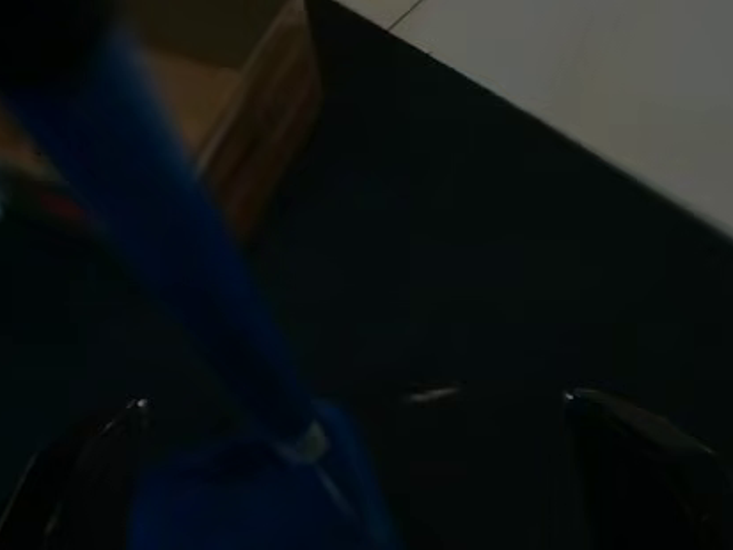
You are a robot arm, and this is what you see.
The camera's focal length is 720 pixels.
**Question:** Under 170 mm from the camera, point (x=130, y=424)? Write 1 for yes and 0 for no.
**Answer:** 1

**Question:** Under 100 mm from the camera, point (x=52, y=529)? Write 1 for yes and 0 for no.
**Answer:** 1

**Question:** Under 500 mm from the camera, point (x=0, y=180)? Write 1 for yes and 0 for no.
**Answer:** 0

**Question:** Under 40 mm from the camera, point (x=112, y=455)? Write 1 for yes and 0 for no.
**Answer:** 0

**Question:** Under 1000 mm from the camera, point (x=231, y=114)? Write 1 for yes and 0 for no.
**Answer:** 1

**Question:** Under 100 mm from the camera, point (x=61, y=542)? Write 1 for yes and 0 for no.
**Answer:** 1

